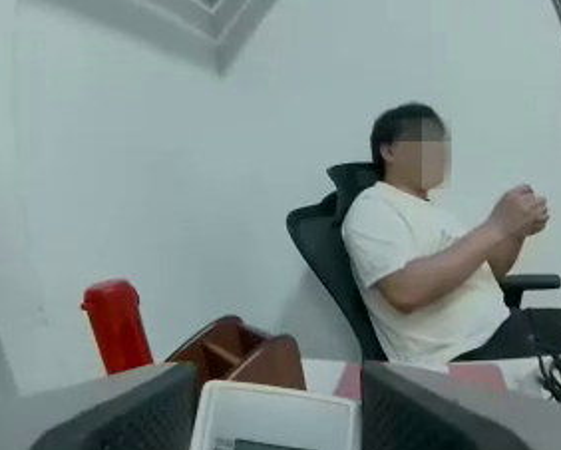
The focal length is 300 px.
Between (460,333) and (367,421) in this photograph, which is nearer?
(367,421)

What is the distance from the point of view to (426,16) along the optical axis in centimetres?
93.5

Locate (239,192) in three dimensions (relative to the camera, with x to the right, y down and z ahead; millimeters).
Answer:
(-181, -146, 1319)

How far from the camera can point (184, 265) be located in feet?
3.081

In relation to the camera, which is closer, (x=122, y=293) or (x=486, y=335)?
(x=122, y=293)

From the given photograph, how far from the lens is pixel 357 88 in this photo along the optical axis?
3.540 ft

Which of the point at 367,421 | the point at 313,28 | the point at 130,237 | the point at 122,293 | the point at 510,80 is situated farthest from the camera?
the point at 313,28

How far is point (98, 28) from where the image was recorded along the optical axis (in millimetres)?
690

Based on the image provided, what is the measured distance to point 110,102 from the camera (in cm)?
73.0

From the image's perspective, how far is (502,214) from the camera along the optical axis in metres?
0.552

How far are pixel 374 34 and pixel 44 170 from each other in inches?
46.08

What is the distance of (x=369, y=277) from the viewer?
67.0 centimetres

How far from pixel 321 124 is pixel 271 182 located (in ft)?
1.038

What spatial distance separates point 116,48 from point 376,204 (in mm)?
870

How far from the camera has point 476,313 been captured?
2.019 ft

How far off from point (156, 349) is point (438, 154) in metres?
0.957

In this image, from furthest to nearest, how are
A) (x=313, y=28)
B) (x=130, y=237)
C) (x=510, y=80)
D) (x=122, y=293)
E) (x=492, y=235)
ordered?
(x=313, y=28) → (x=510, y=80) → (x=130, y=237) → (x=492, y=235) → (x=122, y=293)

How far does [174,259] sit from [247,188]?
0.528 meters

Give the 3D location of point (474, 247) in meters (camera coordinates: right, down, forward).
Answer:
(0.396, 0.048, 0.555)

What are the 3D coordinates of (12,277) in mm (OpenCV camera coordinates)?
(-489, 99, 439)

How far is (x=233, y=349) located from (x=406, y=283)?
1.388 ft

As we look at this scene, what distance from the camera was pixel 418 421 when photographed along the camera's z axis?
71 mm
